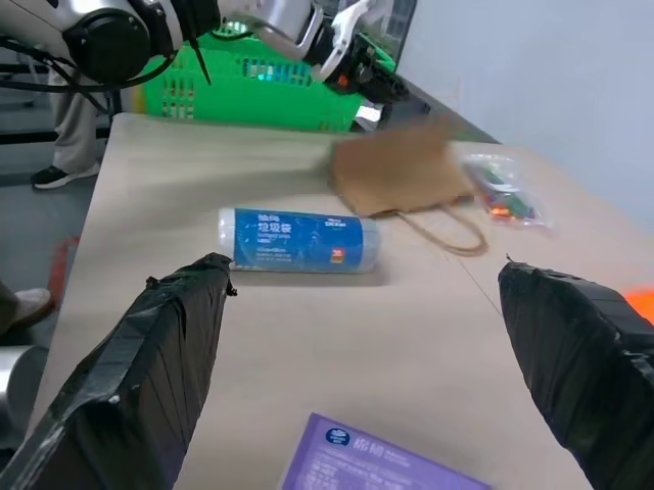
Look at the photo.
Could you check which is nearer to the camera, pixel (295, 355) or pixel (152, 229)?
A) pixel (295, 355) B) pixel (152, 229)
A
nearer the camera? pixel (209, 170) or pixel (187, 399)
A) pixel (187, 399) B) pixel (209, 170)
A
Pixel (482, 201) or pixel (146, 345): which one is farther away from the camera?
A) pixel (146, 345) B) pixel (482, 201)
B
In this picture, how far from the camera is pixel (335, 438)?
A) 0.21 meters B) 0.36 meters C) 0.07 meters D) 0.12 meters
A
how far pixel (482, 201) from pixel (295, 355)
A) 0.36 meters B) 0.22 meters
A
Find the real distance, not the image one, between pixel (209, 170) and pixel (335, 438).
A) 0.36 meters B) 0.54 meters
A
